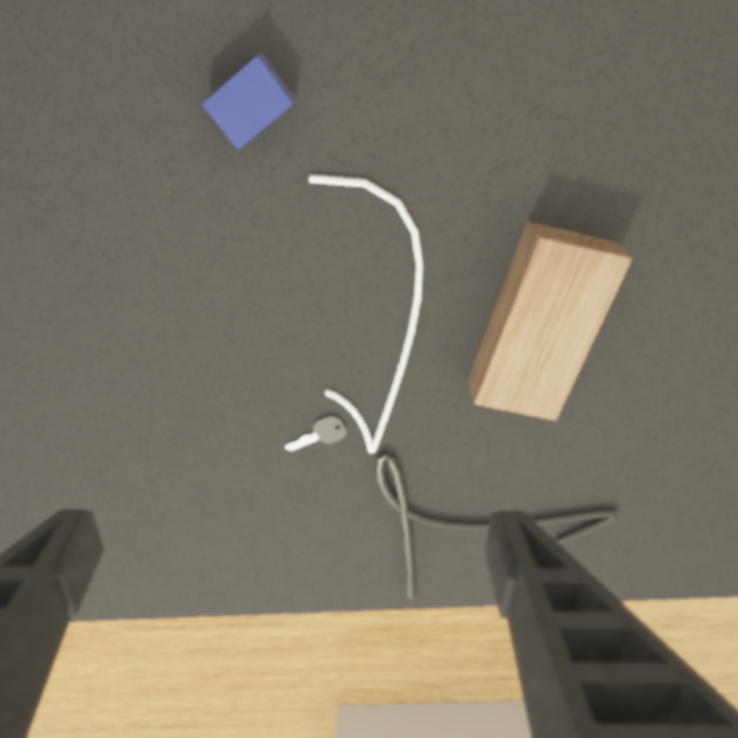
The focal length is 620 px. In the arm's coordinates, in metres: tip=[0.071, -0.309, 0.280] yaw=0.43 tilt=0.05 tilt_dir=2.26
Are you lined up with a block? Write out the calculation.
Block: at (249, 102)
Spot straight below the gripper: (337, 183)
Offset right in the image ≈ -0.044 m
Offset up in the image ≈ 0.044 m
Image right, in the arm's axes = (cos(yaw), sin(yaw)) = (cos(0.43), sin(0.43)) = (0.909, 0.417)
Image up, in the arm's axes = (-sin(yaw), cos(yaw)) = (-0.417, 0.909)
Move = offset right * image right + offset up * image up = -0.044 * (0.909, 0.417) + 0.044 * (-0.417, 0.909) = (-0.058, 0.022) m
Goal = tip + move = (0.071, -0.309) + (-0.058, 0.022) = (0.013, -0.287) m
Distance to move = sqrt((-0.058)^2 + 0.022^2) = 0.062 m
Lined up (within 0.02 m)? 0.062 >= 0.02, so no
